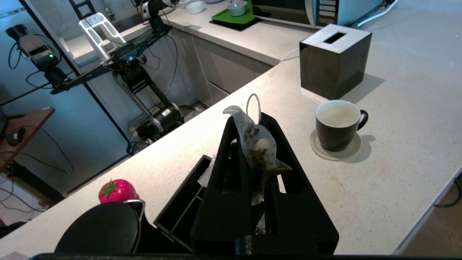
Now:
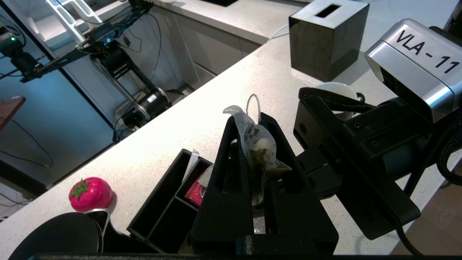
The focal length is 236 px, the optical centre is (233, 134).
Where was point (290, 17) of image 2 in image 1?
[300, 42]
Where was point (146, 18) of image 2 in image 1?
[165, 40]
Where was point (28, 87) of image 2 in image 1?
[56, 99]
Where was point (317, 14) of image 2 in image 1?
[324, 40]
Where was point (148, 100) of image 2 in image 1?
[163, 114]
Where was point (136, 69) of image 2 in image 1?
[153, 85]
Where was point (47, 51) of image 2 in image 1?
[74, 67]
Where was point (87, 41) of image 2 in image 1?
[111, 59]
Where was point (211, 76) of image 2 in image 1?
[224, 94]
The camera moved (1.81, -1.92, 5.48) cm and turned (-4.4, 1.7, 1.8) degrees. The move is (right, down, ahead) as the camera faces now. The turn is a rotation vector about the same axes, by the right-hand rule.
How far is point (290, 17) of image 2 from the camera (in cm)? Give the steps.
In image 1: (300, 42)
Lens distortion: small
Without the rotation = (300, 42) rotated by (4.4, -1.7, -1.8) degrees = (291, 19)
Disparity in y = 19 - 17 = 2 px, too small to triangulate
Estimated depth ≈ 56.4 cm
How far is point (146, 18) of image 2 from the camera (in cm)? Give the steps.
In image 1: (165, 40)
Lens distortion: small
Without the rotation = (165, 40) rotated by (4.4, -1.7, -1.8) degrees = (151, 20)
Disparity in x = 151 - 146 = 5 px, too small to triangulate
Estimated depth ≈ 146.8 cm
